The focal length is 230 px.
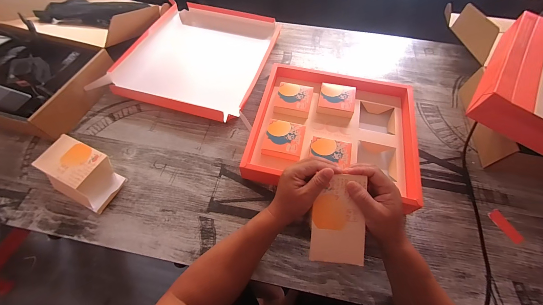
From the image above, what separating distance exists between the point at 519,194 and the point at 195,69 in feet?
2.85

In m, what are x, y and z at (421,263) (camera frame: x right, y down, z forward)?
(0.229, 0.170, 0.348)

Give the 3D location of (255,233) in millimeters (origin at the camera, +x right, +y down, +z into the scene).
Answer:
(-27, 134, 377)

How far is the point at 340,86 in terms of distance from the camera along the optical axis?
1.937ft

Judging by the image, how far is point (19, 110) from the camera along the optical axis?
1.725ft

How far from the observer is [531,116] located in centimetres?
42.3

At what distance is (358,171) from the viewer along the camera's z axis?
0.37 meters

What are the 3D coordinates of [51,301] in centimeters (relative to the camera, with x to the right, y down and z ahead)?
(-99.7, 67.4, 103.4)

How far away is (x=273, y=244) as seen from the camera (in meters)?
0.45

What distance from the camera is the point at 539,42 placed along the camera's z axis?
531 millimetres

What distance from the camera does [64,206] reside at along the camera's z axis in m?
0.48

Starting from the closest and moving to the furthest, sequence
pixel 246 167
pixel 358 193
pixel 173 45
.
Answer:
pixel 358 193, pixel 246 167, pixel 173 45

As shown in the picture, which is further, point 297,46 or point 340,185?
point 297,46

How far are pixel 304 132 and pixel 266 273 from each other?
300 mm

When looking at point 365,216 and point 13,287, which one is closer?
point 365,216

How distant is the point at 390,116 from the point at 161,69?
0.65 metres

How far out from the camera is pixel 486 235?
1.501 ft

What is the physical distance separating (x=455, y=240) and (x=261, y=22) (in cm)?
79.8

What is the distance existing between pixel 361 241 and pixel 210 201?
30.5cm

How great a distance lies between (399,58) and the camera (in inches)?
27.74

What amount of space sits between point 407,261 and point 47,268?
59.40 inches

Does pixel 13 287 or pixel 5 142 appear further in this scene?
pixel 13 287

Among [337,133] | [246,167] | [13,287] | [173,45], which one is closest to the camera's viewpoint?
[246,167]
